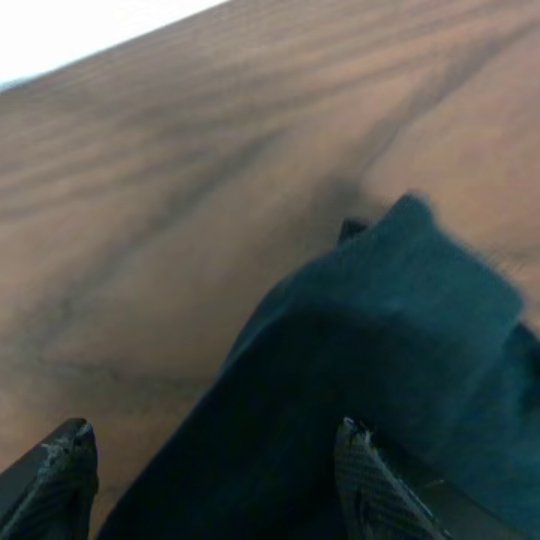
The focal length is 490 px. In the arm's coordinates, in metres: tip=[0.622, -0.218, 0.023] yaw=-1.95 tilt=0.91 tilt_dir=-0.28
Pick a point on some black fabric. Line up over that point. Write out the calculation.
Black fabric: pixel (477, 398)
Going straight down, the gripper lands at: (225, 454)
Offset right in the image ≈ 0.059 m
Offset up in the image ≈ 0.012 m
Image right, in the arm's axes = (cos(yaw), sin(yaw)) = (cos(-1.95), sin(-1.95)) = (-0.370, -0.929)
Image up, in the arm's axes = (-sin(yaw), cos(yaw)) = (0.929, -0.370)
Move = offset right × image right + offset up × image up = 0.059 × (-0.370, -0.929) + 0.012 × (0.929, -0.370) = (-0.011, -0.059) m
Target = tip + move = (0.622, -0.218) + (-0.011, -0.059) = (0.611, -0.277) m
Length of the move = √((-0.011)² + (-0.059)²) = 0.060 m
Lined up to begin with (within 0.02 m)? 0.060 ≥ 0.02, so no
